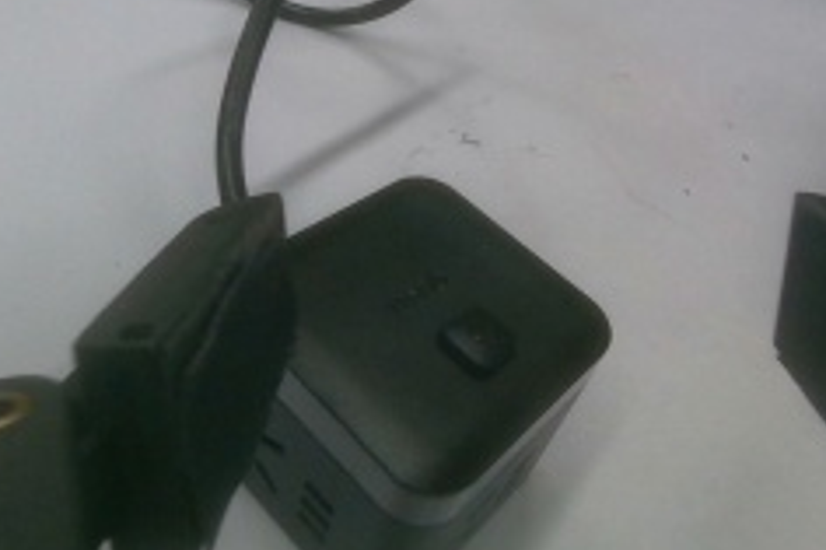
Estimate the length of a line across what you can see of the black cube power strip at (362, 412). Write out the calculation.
Actual size ≈ 7.7 cm
Opposite edges: (276, 521), (506, 234)
Size in pixels = sqrt((506 - 276)^2 + (521 - 234)^2) = 368 px
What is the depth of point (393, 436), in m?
0.125
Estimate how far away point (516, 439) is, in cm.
13.2
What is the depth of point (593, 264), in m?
0.251
